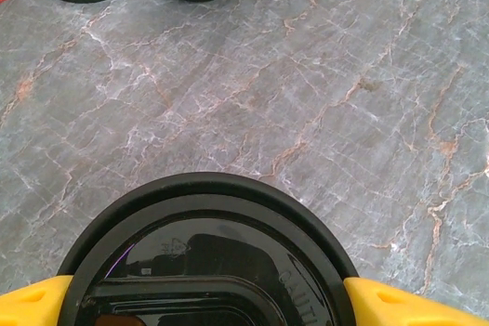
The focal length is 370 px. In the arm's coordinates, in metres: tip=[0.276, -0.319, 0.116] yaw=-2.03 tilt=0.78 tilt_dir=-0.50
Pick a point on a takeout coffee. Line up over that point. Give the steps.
Takeout coffee: at (210, 239)
Going straight down, the gripper lands at: (210, 300)
Offset right in the image ≈ 0.000 m
Offset up in the image ≈ 0.016 m
Image right, in the arm's axes = (cos(yaw), sin(yaw)) = (cos(-2.03), sin(-2.03)) = (-0.443, -0.896)
Image up, in the arm's axes = (-sin(yaw), cos(yaw)) = (0.896, -0.443)
Move = offset right * image right + offset up * image up = 0.000 * (-0.443, -0.896) + 0.016 * (0.896, -0.443) = (0.014, -0.007) m
Goal = tip + move = (0.276, -0.319) + (0.014, -0.007) = (0.290, -0.326) m
Distance to move = sqrt(0.014^2 + (-0.007)^2) = 0.016 m
Lined up already (within 0.02 m)? 0.016 < 0.02, so yes
